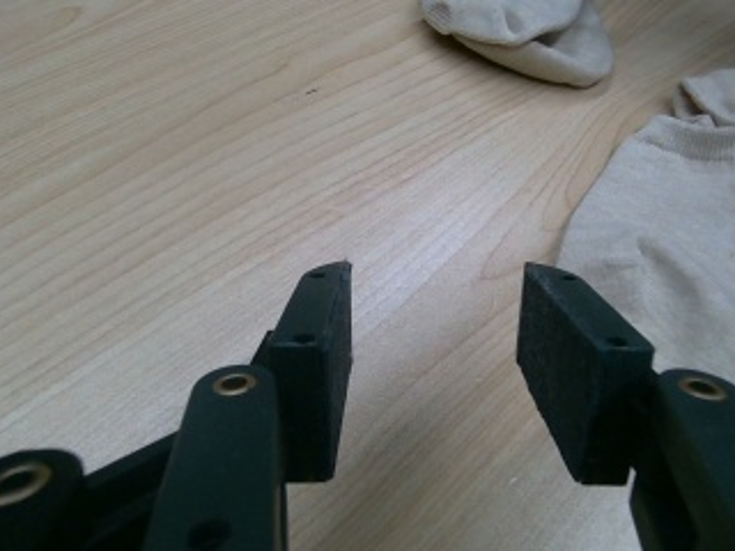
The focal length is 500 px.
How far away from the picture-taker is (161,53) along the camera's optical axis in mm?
218

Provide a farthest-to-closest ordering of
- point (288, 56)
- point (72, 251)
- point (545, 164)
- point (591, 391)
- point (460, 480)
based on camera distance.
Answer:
point (288, 56)
point (545, 164)
point (72, 251)
point (460, 480)
point (591, 391)

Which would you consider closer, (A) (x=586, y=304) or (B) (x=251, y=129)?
(A) (x=586, y=304)

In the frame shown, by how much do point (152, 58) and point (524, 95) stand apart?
159 millimetres

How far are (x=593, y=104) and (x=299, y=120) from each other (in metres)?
0.123

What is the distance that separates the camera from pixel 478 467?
0.127 m

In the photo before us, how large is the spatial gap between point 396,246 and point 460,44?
0.392 feet

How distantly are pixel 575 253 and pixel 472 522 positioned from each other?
0.091 metres

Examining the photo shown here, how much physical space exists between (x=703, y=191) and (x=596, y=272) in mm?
63

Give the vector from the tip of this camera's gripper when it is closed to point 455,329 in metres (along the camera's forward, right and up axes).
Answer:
(0.036, 0.012, -0.009)

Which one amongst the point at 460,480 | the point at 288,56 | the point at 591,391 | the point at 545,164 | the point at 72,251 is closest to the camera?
the point at 591,391

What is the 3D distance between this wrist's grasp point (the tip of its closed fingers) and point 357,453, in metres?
0.045

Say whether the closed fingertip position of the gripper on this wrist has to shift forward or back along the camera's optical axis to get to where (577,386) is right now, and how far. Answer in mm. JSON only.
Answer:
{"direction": "back", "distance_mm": 37}

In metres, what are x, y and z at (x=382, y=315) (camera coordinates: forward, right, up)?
(0.151, 0.005, -0.012)

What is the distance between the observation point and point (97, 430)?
0.131 metres

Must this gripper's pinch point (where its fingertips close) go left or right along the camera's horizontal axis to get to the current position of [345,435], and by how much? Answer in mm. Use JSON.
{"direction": "left", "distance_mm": 20}

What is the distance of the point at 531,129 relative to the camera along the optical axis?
197 millimetres

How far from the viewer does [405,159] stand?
18.6 centimetres

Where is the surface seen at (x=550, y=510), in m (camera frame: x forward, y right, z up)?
(0.122, 0.046, -0.059)

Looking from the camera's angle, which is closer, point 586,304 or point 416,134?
point 586,304

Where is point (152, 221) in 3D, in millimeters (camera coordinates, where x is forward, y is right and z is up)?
(169, -71, 18)

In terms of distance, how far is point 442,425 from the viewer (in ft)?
0.437

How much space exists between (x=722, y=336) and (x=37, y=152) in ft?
0.787

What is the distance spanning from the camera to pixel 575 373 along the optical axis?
7.7cm

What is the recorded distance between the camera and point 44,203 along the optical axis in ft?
0.564

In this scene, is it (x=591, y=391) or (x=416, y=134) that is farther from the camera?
(x=416, y=134)

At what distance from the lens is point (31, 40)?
0.221m
